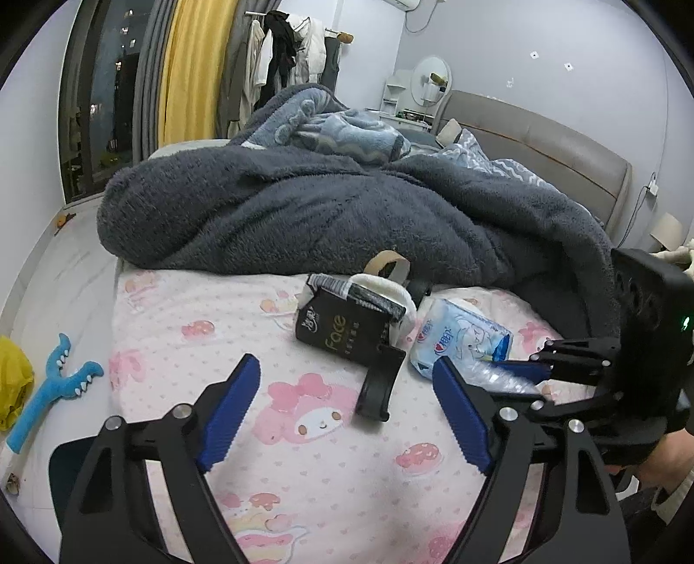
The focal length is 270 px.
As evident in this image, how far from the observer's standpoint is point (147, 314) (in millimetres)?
192

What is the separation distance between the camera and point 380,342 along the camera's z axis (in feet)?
0.571

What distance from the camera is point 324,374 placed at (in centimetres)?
18.0

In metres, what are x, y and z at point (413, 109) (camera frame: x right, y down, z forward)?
(0.617, -1.628, 1.980)

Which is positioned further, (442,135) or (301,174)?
(442,135)

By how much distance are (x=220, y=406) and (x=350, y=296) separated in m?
0.109

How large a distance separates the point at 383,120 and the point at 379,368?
239.8cm

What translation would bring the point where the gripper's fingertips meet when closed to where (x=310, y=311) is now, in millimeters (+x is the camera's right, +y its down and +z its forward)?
(-24, -19, 55)

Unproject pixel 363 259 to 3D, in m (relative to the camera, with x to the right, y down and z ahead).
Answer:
(0.018, -0.029, 0.273)

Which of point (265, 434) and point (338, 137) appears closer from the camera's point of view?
point (265, 434)

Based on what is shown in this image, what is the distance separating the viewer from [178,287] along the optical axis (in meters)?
0.218

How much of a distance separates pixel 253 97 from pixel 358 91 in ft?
3.781

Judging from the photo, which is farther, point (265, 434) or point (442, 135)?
point (442, 135)

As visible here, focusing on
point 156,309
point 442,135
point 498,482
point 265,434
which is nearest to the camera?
point 498,482

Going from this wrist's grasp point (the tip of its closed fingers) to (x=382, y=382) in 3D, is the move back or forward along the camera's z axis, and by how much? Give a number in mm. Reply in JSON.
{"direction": "forward", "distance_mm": 42}

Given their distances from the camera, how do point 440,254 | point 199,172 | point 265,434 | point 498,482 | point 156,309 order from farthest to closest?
point 440,254
point 199,172
point 156,309
point 265,434
point 498,482

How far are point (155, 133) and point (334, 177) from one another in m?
1.730

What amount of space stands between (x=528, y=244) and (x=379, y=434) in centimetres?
32.8

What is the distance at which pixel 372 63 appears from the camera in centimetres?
184.5

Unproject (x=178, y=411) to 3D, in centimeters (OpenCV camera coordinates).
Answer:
(-5.5, 4.1, 6.9)

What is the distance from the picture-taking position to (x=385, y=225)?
28.1cm

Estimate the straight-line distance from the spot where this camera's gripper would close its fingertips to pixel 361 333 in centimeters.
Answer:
4.7

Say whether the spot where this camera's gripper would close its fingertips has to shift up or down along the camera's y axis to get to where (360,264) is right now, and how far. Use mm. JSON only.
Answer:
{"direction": "up", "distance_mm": 59}

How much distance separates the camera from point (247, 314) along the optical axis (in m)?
0.212

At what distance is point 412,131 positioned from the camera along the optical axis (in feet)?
4.691

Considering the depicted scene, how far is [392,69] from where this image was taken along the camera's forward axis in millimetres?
1968

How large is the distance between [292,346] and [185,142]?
1138 mm
